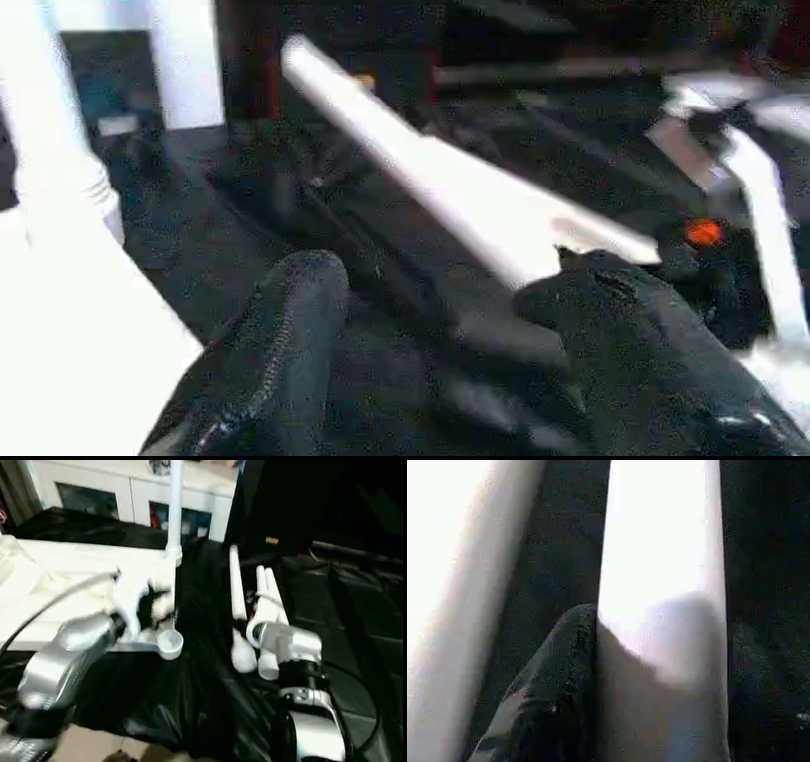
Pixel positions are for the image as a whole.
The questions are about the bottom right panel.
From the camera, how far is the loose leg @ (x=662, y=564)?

9.0 cm

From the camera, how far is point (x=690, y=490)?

9.6 cm

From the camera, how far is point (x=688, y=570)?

8.9 cm

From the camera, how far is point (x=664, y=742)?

7.8 cm

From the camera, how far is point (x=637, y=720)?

8.1 cm

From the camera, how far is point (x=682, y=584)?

8.8 cm

